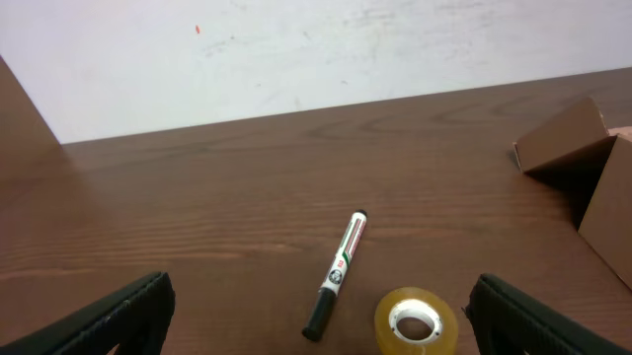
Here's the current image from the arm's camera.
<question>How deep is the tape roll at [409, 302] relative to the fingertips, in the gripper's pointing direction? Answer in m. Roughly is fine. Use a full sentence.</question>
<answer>The approach depth from the fingertips to the tape roll at [409, 302] is about 0.10 m.</answer>
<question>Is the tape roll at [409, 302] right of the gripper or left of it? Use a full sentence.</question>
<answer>To grasp the tape roll at [409, 302], the jaws have to slide right.</answer>
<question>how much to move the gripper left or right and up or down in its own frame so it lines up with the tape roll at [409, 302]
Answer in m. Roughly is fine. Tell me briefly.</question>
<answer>Shift 0.07 m right and 0.11 m down.</answer>
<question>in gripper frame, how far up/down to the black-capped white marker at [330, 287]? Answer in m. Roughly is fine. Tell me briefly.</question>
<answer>The gripper should go 0.12 m down.</answer>
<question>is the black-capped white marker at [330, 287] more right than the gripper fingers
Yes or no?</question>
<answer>Yes</answer>
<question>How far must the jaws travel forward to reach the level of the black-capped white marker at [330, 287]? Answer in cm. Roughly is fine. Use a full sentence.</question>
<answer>Ignoring sideways offset, the black-capped white marker at [330, 287] is ahead of the fingertips along the approach axis by 12 cm.</answer>
